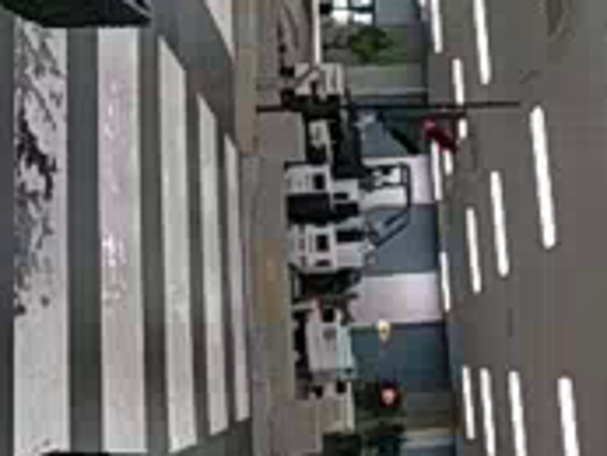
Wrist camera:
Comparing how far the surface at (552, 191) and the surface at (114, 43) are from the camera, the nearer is the surface at (114, 43).
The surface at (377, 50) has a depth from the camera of 11.52 m.
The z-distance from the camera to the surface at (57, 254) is 2.80 m.
